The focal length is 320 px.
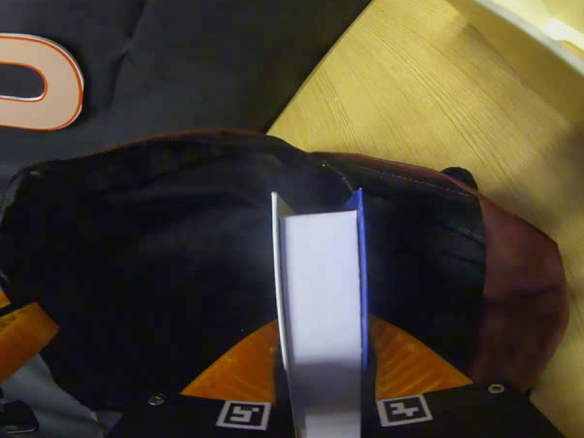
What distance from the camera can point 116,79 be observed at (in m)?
0.380

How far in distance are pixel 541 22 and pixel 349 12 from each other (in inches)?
13.44

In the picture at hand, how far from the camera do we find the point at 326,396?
0.109 m

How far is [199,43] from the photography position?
37.8 cm

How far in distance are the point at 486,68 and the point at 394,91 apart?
136mm

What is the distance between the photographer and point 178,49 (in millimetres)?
375

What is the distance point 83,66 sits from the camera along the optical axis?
33.6cm

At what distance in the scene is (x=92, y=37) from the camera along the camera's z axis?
295 mm

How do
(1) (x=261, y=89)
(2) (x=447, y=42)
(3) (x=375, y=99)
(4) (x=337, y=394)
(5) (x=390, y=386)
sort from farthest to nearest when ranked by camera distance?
1. (1) (x=261, y=89)
2. (3) (x=375, y=99)
3. (2) (x=447, y=42)
4. (4) (x=337, y=394)
5. (5) (x=390, y=386)

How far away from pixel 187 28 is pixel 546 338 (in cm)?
56.0

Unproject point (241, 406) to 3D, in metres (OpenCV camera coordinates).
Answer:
(-0.015, 0.061, 0.073)

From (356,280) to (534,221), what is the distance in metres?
0.206

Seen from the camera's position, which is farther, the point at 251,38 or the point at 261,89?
the point at 261,89

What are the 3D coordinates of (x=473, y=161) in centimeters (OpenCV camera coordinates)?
(17.7, -6.0, 26.3)

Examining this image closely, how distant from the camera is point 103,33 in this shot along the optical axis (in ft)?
0.975

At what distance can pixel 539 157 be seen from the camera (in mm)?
205

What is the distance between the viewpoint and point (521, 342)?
161 mm

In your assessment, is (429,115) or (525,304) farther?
(429,115)

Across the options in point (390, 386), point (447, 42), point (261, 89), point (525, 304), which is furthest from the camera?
point (261, 89)

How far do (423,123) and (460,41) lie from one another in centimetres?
12.9

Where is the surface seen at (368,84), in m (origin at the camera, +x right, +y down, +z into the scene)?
(0.110, -0.220, 0.401)

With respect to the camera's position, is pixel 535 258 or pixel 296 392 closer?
pixel 296 392

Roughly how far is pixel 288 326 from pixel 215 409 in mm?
54
